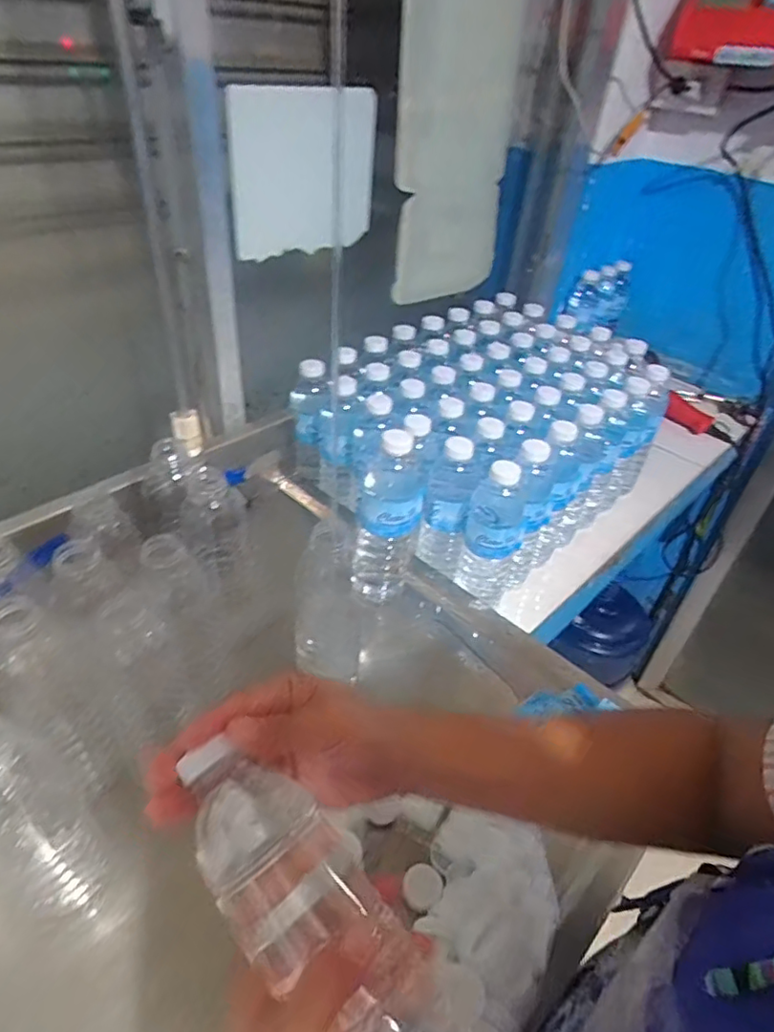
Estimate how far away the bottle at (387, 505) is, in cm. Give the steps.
Endpoints: (402, 428), (376, 602)
Actual size: about 19.2 cm
Size in pixels = sqrt((402 - 376)^2 + (602 - 428)^2) = 176 px
Focal length: about 590 px
Depth = focal length * actual size / size in pixels = 590 * 19.2 / 176 = 64.4 cm
